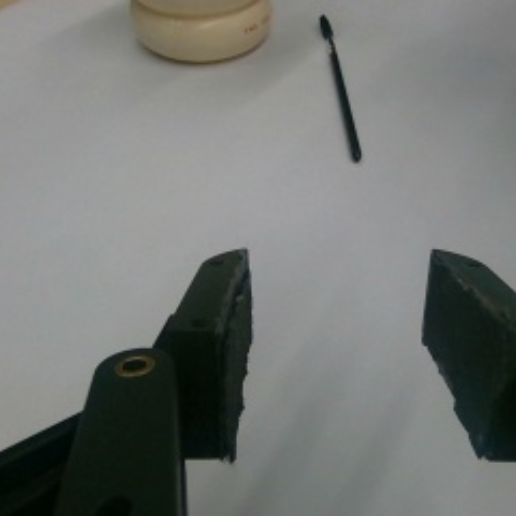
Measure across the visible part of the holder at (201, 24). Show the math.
Actual size ~ 9.1 cm
Opposite edges: (136, 32), (267, 32)
Size in the image = 267 - 136 = 131 px
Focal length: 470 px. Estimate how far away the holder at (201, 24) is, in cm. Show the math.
Distance = focal length * actual size / size in the image = 470 * 9.1 / 131 = 32.6 cm
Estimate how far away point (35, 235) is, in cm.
23.3
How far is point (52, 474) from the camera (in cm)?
6.3
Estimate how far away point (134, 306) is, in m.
0.209
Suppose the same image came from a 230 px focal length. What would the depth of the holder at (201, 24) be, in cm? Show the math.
Distance = focal length * actual size / size in the image = 230 * 9.1 / 131 = 16.0 cm
